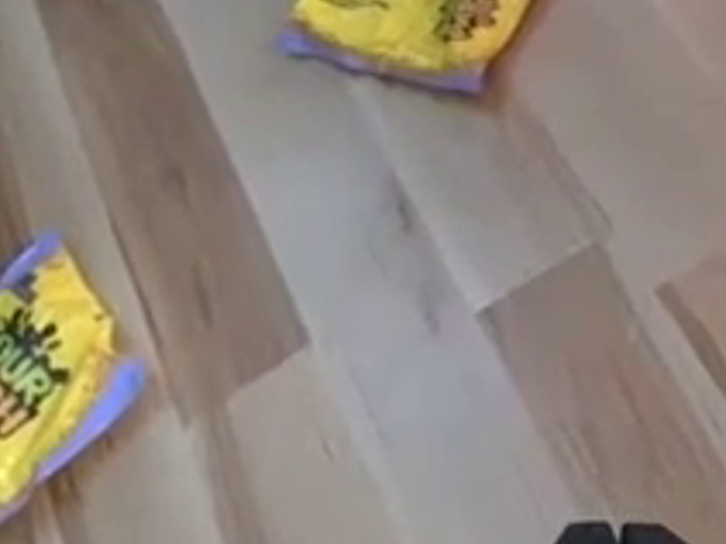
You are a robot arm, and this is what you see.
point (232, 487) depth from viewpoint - 30.7 cm
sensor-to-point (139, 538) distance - 31.0 cm
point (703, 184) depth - 29.3 cm
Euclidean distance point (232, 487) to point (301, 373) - 3.6 cm
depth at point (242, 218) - 35.2 cm
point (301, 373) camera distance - 31.6 cm
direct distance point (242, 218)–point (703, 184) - 14.0 cm
